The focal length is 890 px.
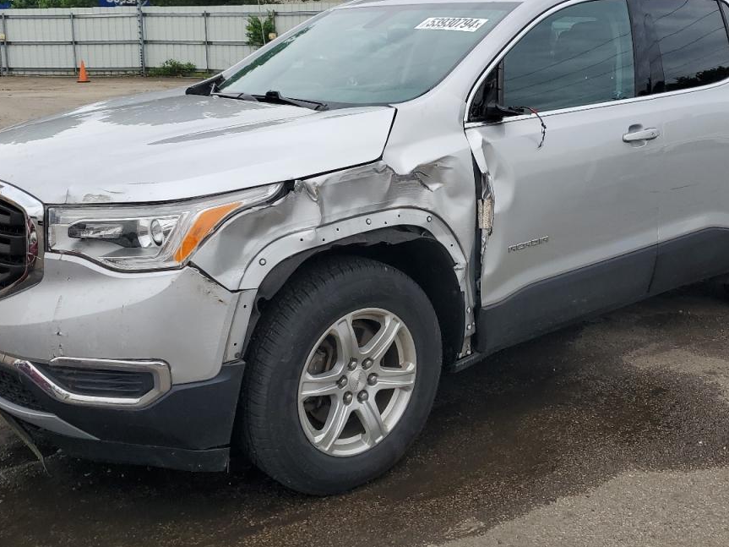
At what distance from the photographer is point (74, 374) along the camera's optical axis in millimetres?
2718

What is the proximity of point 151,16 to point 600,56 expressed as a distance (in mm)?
27229

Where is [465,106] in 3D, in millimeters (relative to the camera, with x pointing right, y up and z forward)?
(384, 636, 3357)

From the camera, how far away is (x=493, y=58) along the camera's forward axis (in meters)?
3.50

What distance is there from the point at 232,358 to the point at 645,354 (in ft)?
8.68

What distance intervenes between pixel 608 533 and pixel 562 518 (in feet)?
0.54

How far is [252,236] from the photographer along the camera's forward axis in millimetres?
2729

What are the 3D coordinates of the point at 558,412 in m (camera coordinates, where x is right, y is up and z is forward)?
(0.86, -0.61, 3.90)

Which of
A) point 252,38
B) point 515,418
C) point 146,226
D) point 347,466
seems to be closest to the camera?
point 146,226

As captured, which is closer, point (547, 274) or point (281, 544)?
point (281, 544)

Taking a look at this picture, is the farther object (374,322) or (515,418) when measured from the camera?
(515,418)

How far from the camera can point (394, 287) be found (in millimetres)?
3100

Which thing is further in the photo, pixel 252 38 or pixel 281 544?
pixel 252 38

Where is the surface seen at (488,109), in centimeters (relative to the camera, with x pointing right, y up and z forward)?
(48, 63, 337)

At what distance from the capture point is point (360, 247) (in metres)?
3.13

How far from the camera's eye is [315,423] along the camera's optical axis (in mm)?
3199

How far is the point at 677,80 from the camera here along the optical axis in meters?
4.22

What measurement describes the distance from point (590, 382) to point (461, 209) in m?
1.43

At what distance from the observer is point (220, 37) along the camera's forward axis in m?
28.7

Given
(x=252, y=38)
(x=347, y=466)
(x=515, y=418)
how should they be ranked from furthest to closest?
(x=252, y=38), (x=515, y=418), (x=347, y=466)

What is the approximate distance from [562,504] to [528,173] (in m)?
1.25

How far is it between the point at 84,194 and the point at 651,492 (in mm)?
2214

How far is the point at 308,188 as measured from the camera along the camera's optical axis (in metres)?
2.85
